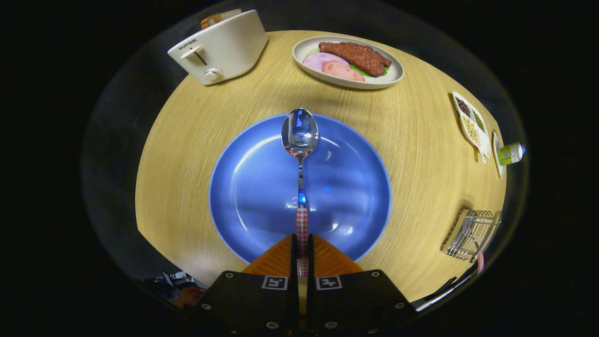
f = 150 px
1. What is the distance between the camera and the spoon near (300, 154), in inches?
6.1 inches
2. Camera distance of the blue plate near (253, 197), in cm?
17.6 centimeters
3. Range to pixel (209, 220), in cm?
18.3 centimeters
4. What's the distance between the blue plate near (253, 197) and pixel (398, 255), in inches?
8.5 inches
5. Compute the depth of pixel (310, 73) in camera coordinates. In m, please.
0.189 meters
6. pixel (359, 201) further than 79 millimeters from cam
Yes
